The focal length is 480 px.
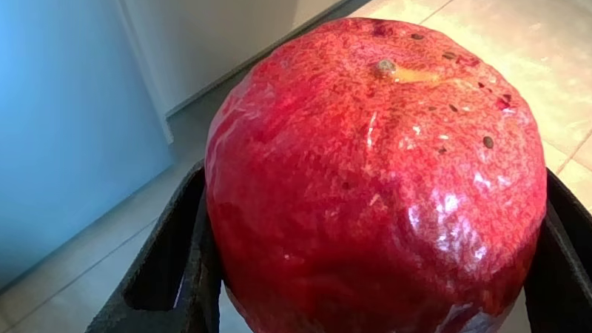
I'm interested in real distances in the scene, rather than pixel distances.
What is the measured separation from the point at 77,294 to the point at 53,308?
5.0 centimetres

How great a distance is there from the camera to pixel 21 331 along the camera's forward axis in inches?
38.36

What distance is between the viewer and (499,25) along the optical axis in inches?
58.00

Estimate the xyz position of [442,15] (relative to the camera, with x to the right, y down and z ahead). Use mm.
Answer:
(464, -477, 1505)

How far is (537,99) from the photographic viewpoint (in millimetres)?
1299

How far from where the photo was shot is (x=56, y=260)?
3.458 feet

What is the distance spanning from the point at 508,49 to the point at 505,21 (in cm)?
12.7

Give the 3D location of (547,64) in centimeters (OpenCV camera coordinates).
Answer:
(74.1, -30.3, 137.2)

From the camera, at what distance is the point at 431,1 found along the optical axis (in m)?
1.544

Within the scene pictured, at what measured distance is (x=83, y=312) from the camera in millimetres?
992

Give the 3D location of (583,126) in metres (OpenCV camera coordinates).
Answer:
(0.771, -0.109, 1.239)

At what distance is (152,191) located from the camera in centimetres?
114.7

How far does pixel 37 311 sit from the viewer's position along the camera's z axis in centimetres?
99.7

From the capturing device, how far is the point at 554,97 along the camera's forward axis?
4.262 feet
